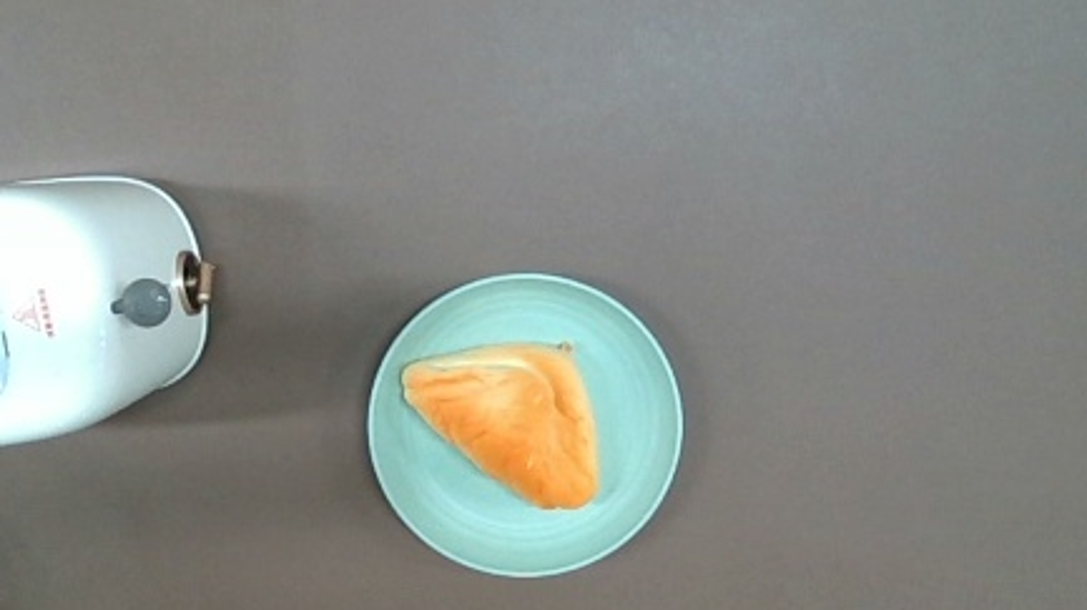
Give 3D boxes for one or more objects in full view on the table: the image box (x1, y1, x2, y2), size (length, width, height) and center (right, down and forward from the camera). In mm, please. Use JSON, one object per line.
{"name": "light green plate", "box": [369, 274, 683, 577], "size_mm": [198, 198, 16], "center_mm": [-11, 80, 630]}

